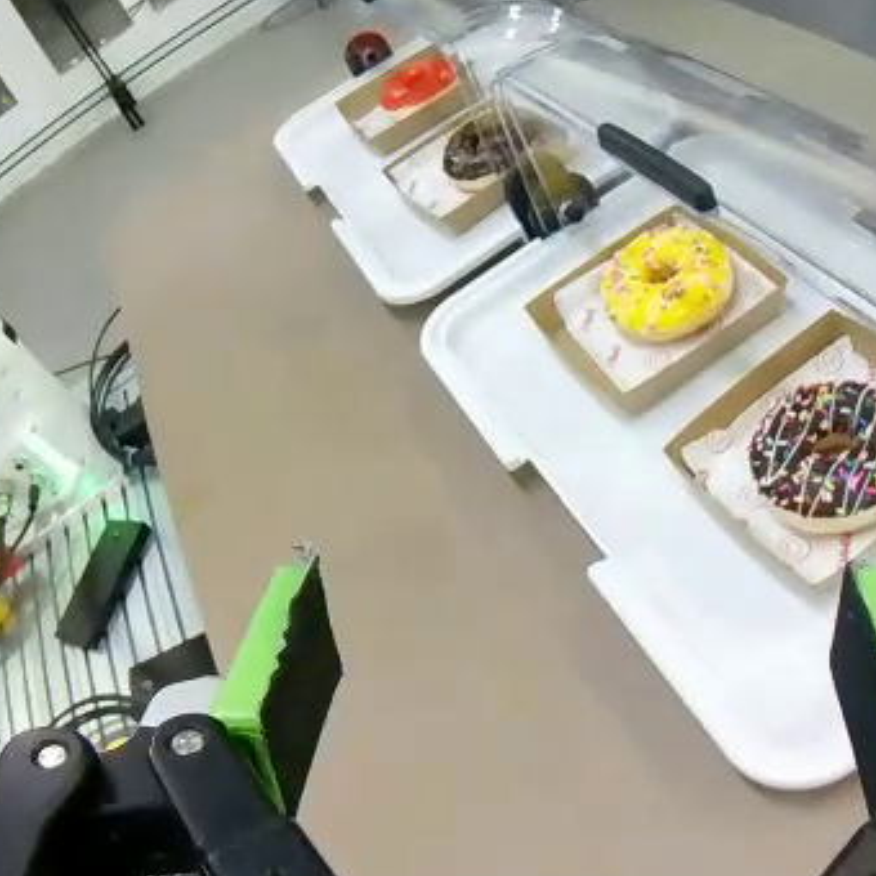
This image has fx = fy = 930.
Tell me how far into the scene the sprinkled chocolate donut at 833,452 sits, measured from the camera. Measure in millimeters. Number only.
496
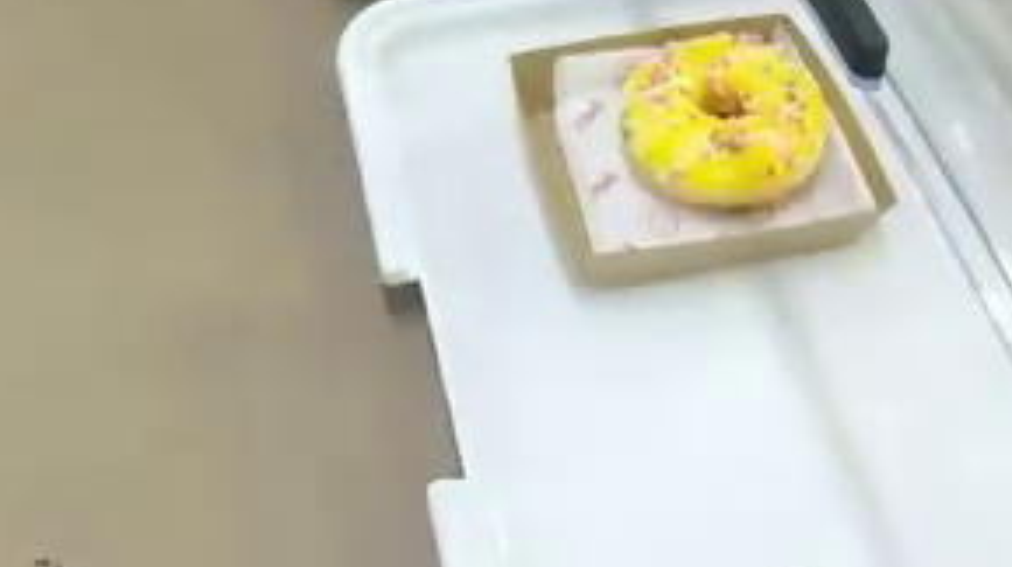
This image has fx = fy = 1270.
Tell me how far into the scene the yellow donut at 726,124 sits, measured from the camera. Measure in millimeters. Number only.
536
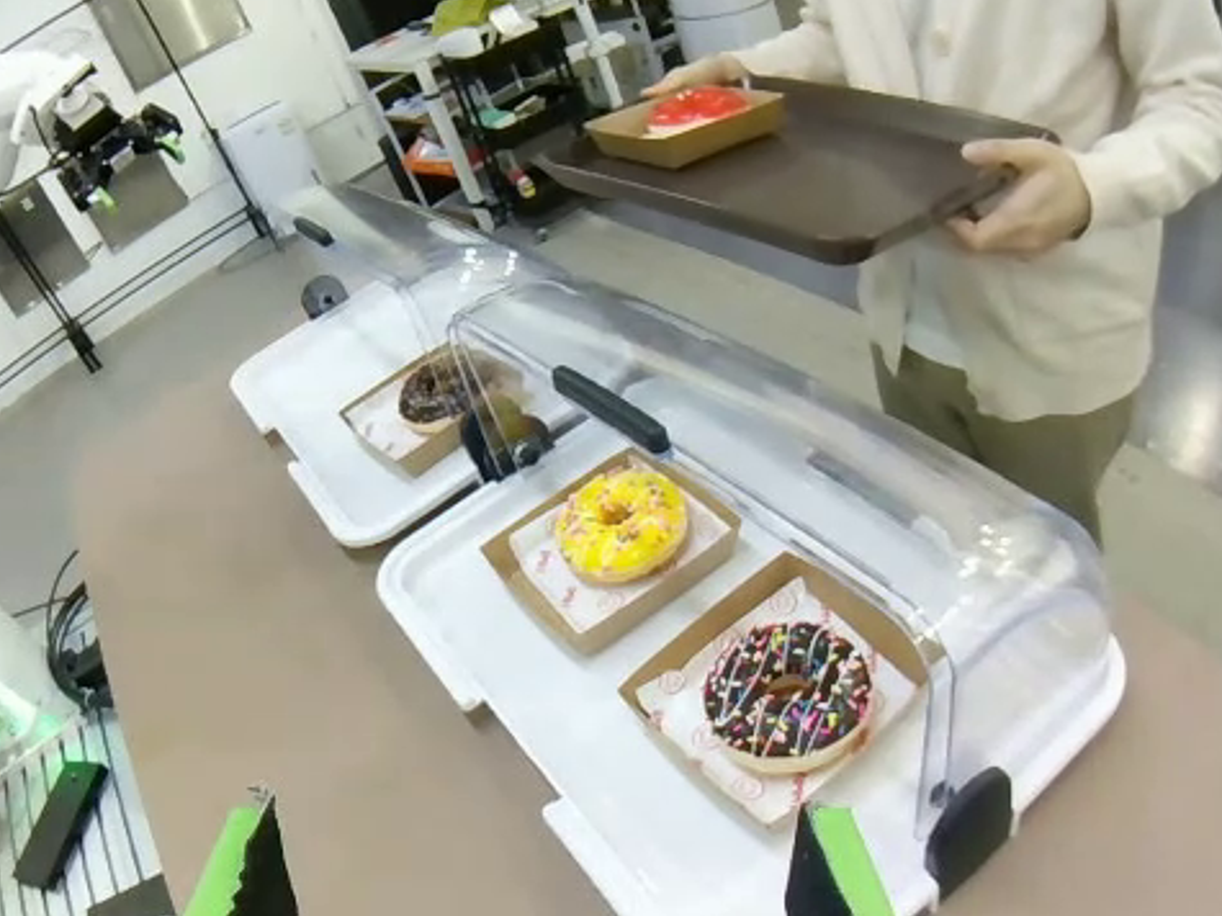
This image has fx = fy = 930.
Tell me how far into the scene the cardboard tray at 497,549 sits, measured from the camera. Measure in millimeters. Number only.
672
